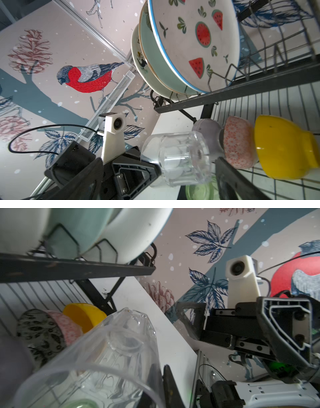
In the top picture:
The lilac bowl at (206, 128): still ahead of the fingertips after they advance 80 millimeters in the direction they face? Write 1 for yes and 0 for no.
1
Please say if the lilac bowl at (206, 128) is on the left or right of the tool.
I'm going with right.
